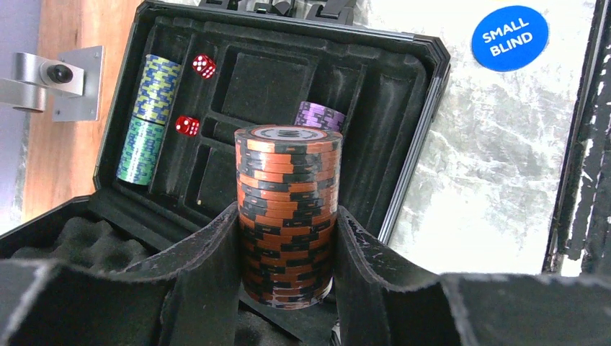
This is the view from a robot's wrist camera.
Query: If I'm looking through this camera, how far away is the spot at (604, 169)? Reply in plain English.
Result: 0.208 meters or so.
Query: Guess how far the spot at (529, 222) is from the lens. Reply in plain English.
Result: Estimated at 0.223 meters.
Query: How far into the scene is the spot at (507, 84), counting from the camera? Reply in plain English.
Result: I'd estimate 0.233 meters.
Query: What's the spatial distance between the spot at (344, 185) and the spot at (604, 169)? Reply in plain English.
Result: It's about 0.178 meters.
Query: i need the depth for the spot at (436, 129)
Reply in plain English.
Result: Approximately 0.252 meters.
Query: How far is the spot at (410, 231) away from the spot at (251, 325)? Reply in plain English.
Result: About 0.148 meters, straight-line.
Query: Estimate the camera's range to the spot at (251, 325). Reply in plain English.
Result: Looks like 0.240 meters.
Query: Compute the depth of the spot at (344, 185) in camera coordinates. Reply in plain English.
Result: It's roughly 0.266 meters from the lens.
